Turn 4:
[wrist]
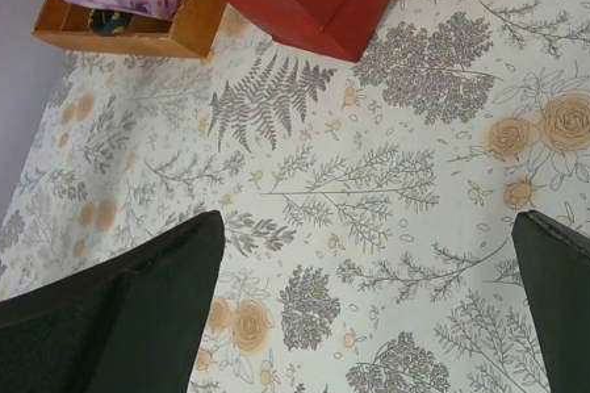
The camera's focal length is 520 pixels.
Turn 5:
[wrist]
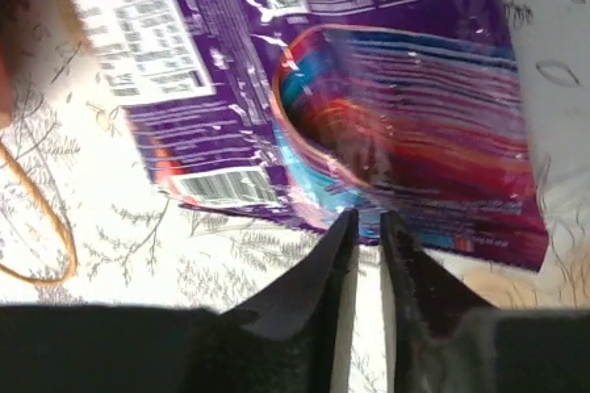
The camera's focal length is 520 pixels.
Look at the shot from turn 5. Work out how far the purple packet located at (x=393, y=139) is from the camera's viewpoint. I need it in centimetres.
12.6
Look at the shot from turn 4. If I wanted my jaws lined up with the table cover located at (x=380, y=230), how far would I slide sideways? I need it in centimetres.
right 0.7
